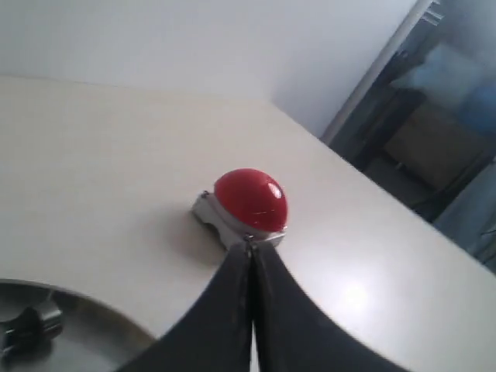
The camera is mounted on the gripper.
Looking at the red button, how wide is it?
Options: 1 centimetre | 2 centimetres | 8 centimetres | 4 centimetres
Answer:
8 centimetres
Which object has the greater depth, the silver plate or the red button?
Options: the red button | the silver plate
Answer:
the red button
